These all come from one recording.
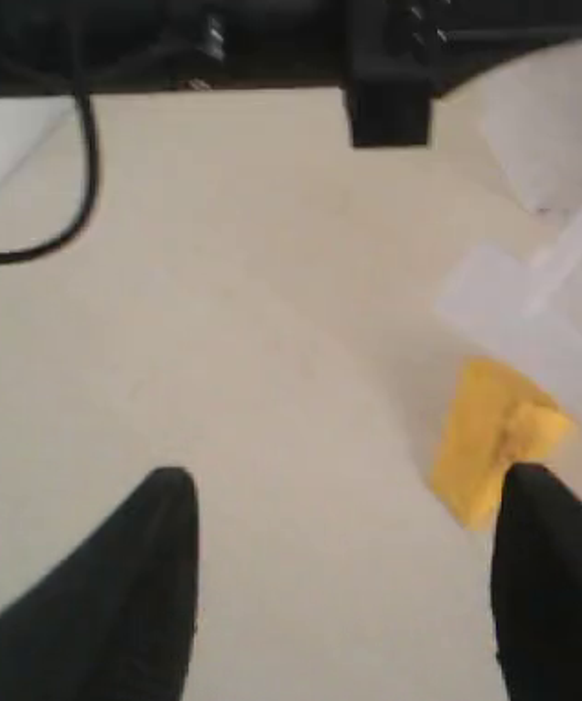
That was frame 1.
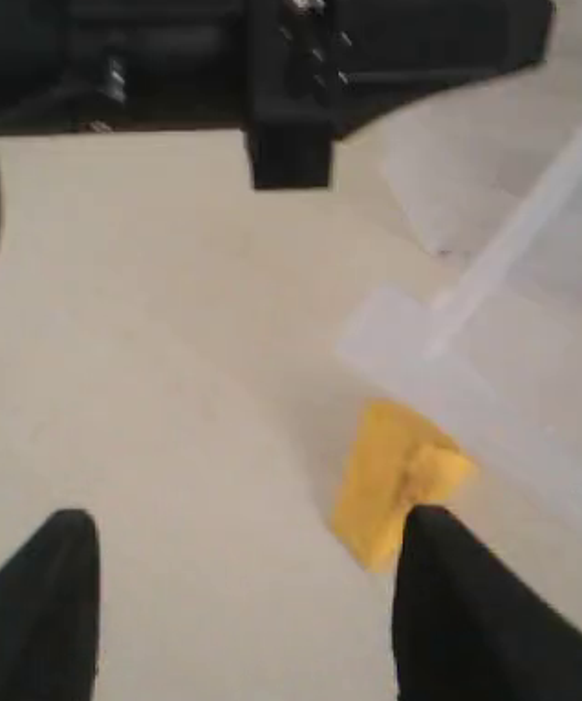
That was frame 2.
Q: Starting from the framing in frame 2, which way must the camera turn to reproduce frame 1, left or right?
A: Left
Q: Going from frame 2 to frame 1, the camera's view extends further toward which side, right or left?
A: Left
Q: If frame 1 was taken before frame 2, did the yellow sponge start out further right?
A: Yes
